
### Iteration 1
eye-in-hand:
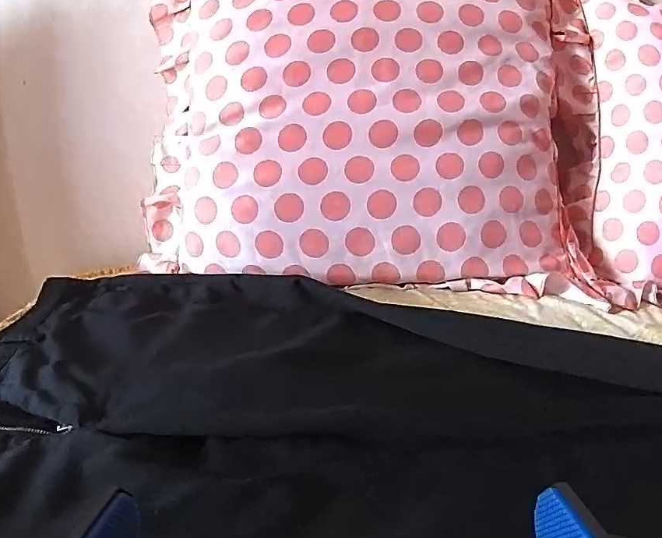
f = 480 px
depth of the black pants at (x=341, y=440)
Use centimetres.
24.2 centimeters
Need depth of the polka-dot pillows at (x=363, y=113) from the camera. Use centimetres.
45.0 centimeters
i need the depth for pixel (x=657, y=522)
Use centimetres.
16.7 centimeters
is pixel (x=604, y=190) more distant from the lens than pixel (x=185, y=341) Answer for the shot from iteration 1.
yes
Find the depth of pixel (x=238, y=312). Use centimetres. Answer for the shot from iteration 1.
39.2 centimeters

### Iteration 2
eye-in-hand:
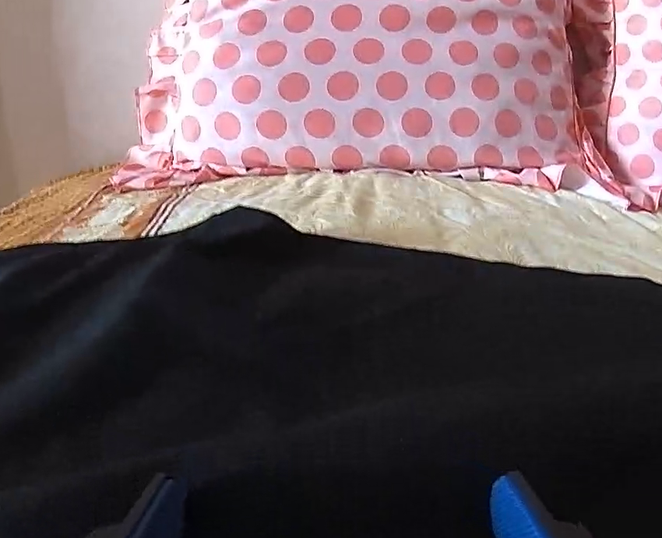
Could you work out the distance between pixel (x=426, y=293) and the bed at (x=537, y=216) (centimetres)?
19.1 centimeters
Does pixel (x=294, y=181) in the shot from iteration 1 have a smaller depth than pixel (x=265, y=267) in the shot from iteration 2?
no
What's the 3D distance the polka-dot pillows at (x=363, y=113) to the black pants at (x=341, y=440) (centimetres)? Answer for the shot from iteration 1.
32.2 centimeters
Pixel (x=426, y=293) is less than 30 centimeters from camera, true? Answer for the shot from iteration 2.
yes
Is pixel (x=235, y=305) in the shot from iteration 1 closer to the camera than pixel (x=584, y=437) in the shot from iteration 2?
no
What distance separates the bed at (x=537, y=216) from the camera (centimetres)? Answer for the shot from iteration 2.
34.9 centimeters
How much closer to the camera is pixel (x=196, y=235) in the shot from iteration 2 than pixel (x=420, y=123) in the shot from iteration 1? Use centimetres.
20.3 centimeters
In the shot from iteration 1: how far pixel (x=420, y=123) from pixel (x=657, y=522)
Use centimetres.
38.8 centimeters
